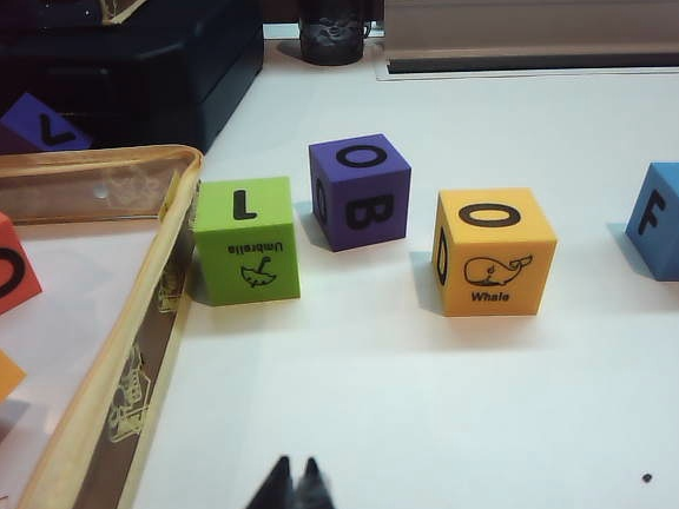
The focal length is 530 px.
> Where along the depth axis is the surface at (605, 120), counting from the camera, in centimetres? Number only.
48.0
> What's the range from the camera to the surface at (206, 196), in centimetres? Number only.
29.6
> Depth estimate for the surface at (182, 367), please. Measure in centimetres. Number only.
26.7
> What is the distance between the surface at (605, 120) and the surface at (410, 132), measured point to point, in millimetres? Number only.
176
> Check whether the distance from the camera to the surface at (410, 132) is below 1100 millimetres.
yes
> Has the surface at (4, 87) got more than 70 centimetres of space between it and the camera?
no
